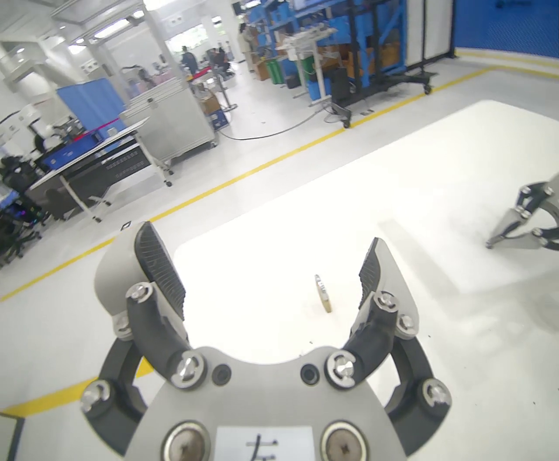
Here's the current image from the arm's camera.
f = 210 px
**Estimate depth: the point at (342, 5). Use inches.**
Somewhere near 107 inches.

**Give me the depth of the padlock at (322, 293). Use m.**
It's roughly 0.29 meters from the lens.

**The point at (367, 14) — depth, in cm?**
Approximately 201 centimeters.

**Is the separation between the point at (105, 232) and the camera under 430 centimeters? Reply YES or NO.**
YES

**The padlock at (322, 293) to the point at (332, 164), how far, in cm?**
My estimate is 165 centimeters.

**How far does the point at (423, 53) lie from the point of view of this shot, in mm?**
The camera is 2302 millimeters from the point at (423, 53).

